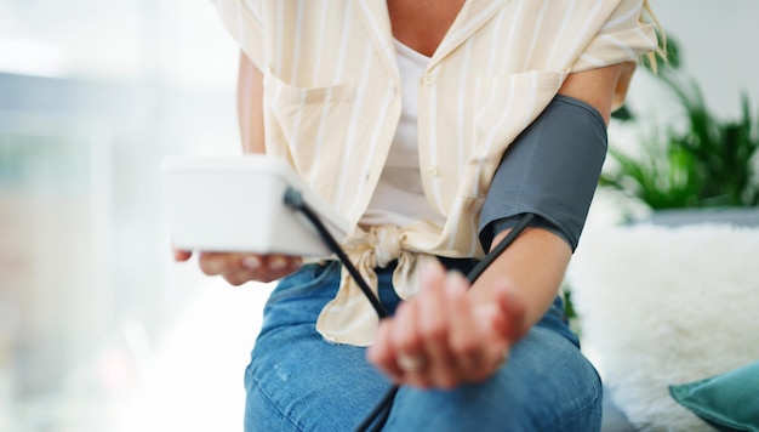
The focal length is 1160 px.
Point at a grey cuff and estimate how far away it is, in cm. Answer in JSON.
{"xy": [548, 172], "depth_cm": 99.3}
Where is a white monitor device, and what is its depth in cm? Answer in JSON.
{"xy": [241, 205], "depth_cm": 81.8}
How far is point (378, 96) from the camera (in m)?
1.16
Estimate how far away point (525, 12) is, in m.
1.10
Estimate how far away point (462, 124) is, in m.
1.13
